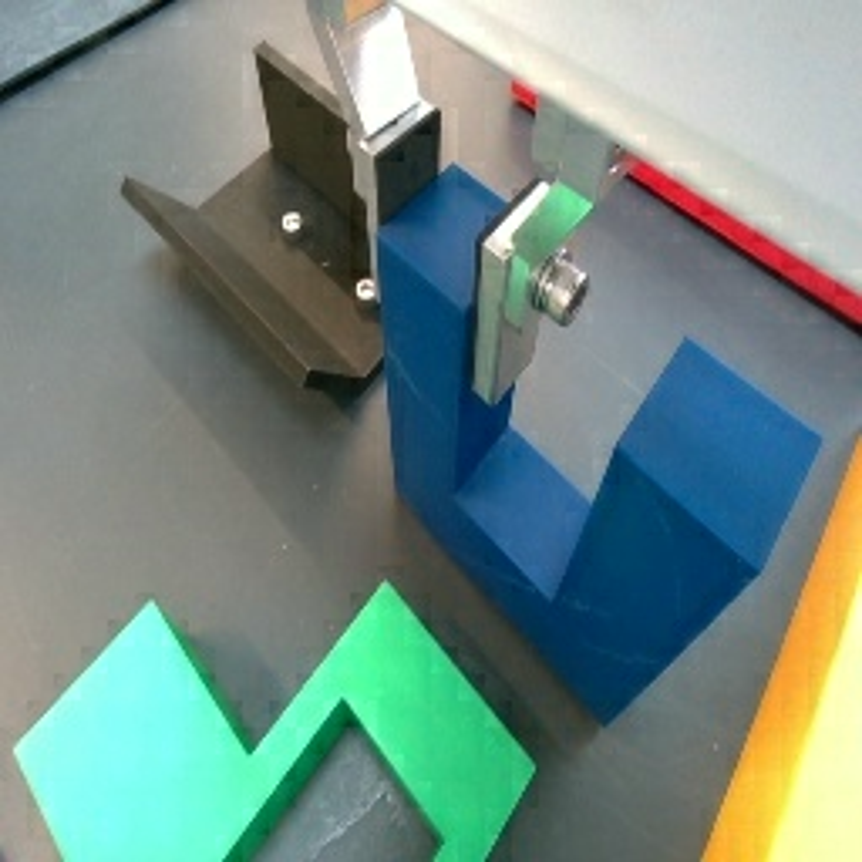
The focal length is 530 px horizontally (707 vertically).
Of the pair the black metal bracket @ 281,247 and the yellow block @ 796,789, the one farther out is the black metal bracket.
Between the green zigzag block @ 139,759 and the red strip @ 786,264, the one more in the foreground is the green zigzag block.
